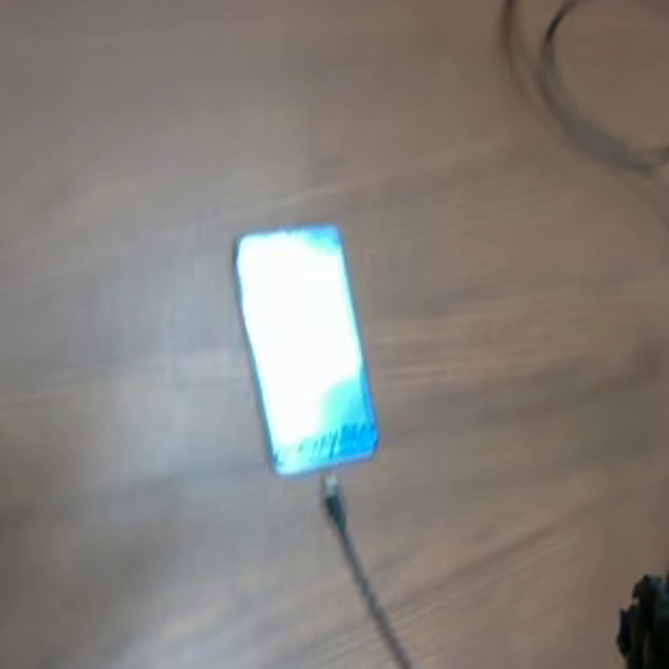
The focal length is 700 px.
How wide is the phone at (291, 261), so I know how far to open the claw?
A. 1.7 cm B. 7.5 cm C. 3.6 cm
B.
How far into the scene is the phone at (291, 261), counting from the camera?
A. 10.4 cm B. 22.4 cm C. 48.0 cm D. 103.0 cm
C.
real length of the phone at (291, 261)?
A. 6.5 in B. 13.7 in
A.
